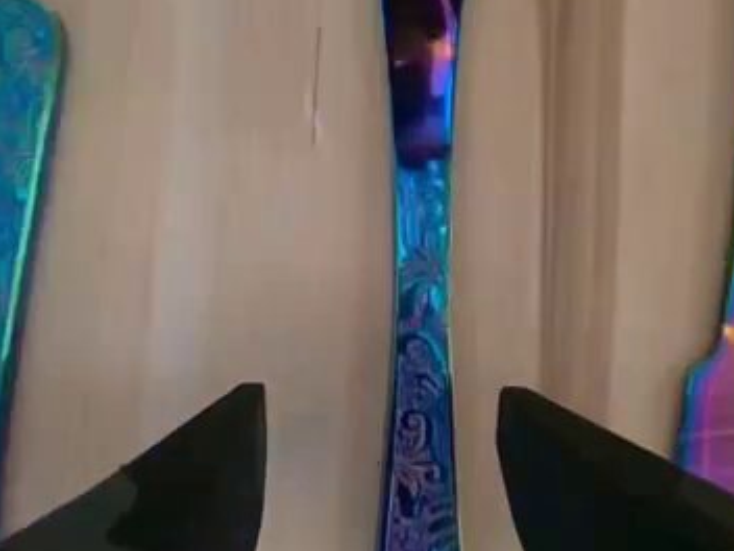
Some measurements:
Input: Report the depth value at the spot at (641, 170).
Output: ~13.5 centimeters
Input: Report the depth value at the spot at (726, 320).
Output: ~13.3 centimeters
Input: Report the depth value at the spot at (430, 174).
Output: ~13.0 centimeters
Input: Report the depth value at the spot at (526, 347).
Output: ~13.0 centimeters
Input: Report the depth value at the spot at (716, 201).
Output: ~13.6 centimeters
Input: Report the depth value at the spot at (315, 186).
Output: ~12.9 centimeters
